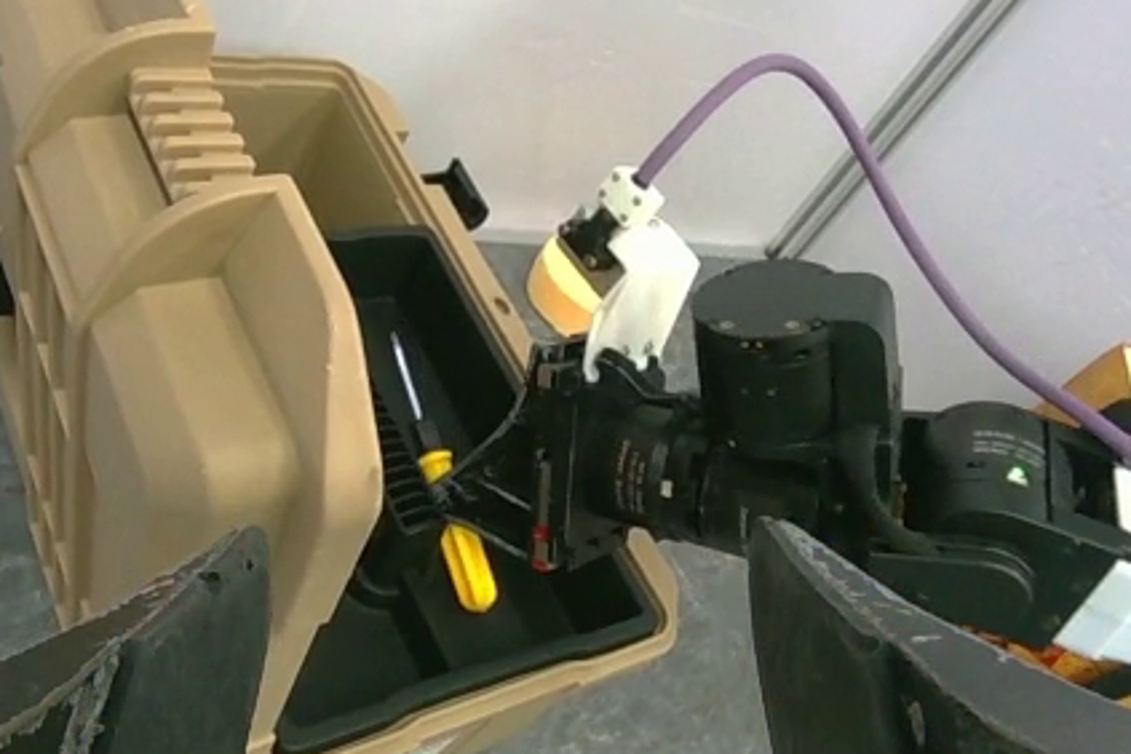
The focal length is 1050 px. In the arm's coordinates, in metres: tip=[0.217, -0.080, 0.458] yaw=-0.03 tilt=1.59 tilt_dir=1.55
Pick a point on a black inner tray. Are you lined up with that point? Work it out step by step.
Black inner tray: pixel (402, 648)
Spot straight below the gripper: below the image
Gap right in the image ≈ 0.081 m
Gap up in the image ≈ 0.163 m
Image right, in the arm's axes = (cos(yaw), sin(yaw)) = (cos(-0.03), sin(-0.03)) = (1.000, -0.030)
Image up, in the arm's axes = (-sin(yaw), cos(yaw)) = (0.030, 1.000)
Move = gap right × image right + gap up × image up = 0.081 × (1.000, -0.030) + 0.163 × (0.030, 1.000) = (0.086, 0.161) m
Target = tip + move = (0.217, -0.080) + (0.086, 0.161) = (0.303, 0.081) m
Distance to move = √(0.086² + 0.161²) = 0.183 m
Lined up (within 0.02 m)? 0.183 ≥ 0.02, so no
